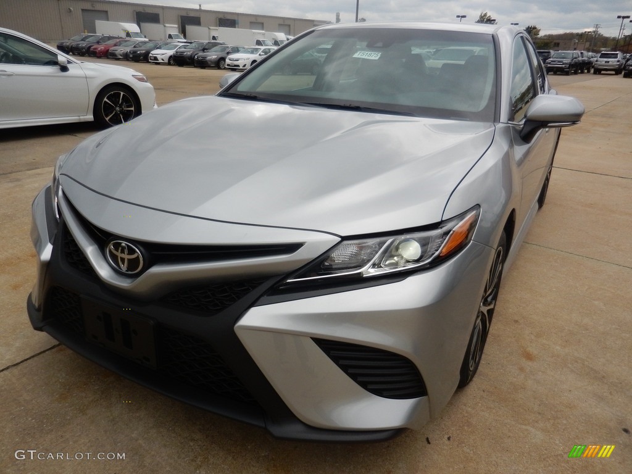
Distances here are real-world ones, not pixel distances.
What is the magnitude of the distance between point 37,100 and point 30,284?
4275 mm

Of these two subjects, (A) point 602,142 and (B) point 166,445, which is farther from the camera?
(A) point 602,142

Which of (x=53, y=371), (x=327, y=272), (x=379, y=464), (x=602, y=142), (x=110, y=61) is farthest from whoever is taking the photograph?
(x=110, y=61)

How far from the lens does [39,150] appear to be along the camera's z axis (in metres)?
5.73

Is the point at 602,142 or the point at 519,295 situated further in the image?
the point at 602,142

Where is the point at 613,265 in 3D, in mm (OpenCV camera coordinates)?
(2014, 190, 3430)

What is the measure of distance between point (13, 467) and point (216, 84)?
14.6 metres

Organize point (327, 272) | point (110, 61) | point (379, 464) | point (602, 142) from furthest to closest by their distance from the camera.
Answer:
point (110, 61) > point (602, 142) > point (379, 464) > point (327, 272)

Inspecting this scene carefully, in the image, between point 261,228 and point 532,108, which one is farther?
point 532,108

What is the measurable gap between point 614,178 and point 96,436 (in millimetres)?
5987

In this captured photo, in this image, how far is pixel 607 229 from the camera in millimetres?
4102

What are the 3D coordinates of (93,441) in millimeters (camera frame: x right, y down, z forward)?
(-759, 698, 1730)

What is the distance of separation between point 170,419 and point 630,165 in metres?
6.73

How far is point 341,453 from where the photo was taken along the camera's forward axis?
1.74 meters

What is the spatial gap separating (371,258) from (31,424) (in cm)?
135

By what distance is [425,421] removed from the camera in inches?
60.1

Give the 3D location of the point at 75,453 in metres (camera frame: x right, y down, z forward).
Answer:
(-0.80, 0.72, 1.68)

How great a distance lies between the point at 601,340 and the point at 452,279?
152 centimetres

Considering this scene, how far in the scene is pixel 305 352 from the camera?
135cm

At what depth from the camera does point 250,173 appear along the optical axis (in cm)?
165

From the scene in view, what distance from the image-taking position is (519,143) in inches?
90.8

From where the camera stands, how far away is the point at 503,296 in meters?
2.91

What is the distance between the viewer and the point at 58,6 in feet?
170
